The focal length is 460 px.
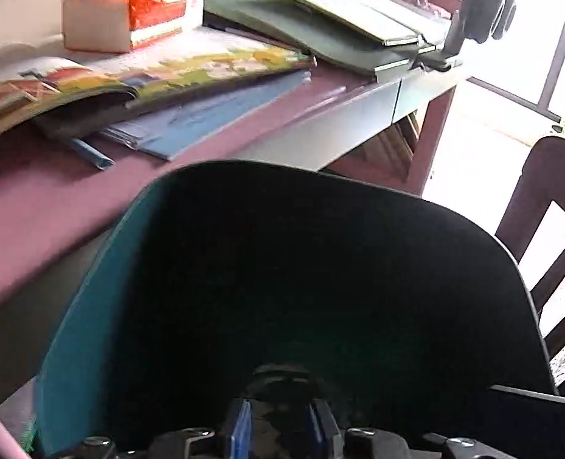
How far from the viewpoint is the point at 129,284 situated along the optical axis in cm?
23.1

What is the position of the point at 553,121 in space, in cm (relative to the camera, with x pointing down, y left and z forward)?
(-67.0, -152.1, 221.2)

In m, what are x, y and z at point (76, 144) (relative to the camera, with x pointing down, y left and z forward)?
(-0.057, 0.127, 0.263)

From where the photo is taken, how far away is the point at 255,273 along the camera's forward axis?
307mm

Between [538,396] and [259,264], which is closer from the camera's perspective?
[538,396]

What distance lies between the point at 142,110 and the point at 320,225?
0.142m

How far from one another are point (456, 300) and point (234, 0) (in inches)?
17.36

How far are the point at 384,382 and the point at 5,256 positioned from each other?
0.273m

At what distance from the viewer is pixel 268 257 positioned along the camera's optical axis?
0.990 ft

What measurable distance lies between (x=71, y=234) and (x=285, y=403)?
20.0 centimetres

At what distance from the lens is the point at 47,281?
0.209m

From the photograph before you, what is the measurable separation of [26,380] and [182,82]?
224 mm

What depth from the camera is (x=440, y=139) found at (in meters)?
1.106

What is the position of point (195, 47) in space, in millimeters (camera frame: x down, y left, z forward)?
(-172, 79, 397)

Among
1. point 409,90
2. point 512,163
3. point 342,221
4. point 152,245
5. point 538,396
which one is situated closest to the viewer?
point 538,396

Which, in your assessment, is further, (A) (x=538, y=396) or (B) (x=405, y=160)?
(B) (x=405, y=160)

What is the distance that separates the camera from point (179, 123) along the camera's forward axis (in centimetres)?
29.7

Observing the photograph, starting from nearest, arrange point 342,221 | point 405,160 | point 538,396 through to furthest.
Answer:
point 538,396 < point 342,221 < point 405,160

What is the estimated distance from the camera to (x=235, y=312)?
0.317 metres

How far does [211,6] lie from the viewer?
50.1cm

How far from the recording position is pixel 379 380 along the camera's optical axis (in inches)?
12.94

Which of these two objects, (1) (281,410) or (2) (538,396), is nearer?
(2) (538,396)

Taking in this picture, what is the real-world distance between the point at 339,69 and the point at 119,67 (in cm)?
21.2
